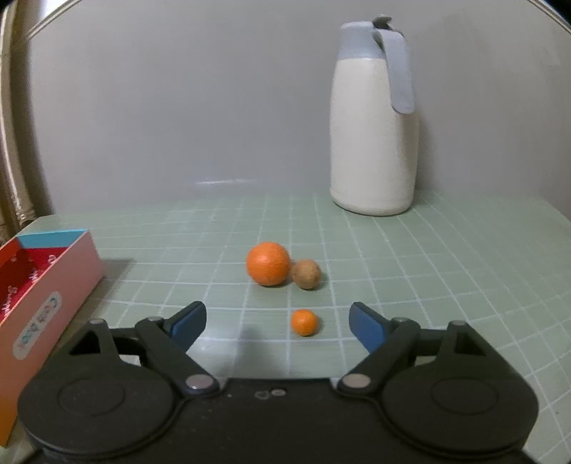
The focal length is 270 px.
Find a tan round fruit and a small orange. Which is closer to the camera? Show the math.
Tan round fruit: pixel (305, 273), depth ≈ 22.1 cm
Small orange: pixel (304, 322), depth ≈ 18.1 cm
Depths: 18.1 < 22.1
Closer: small orange
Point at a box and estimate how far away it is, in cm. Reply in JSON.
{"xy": [68, 271], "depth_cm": 19.7}
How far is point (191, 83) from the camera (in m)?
0.399
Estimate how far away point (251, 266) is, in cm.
23.0
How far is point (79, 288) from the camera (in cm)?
21.3
